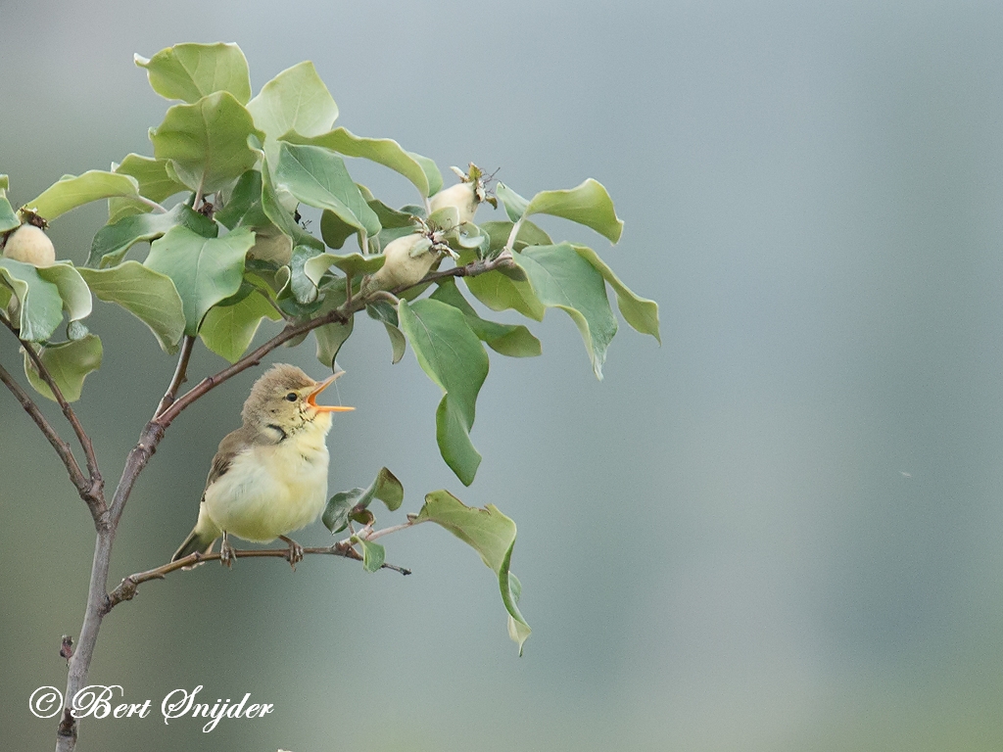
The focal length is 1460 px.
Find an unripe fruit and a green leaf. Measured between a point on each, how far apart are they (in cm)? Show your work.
Unripe fruit: at (403, 263), depth ≈ 53.8 cm
Green leaf: at (450, 373), depth ≈ 52.6 cm
Difference across the image ≈ 4.4 cm
Depth difference = 53.8 - 52.6 = 1.2 cm
Distance = √(difference across the image² + depth difference²) = √(4.4² + 1.2²) = 4.6 cm
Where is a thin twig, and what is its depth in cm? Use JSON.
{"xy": [250, 552], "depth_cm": 58.6}
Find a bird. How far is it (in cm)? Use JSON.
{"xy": [268, 467], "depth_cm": 65.8}
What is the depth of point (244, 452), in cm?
67.1
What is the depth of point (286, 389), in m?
0.684
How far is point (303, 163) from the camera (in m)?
0.532
